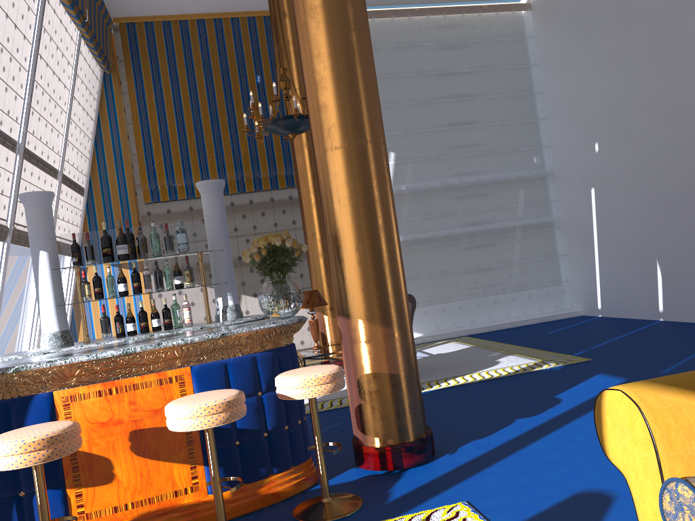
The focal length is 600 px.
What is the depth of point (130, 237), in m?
4.447
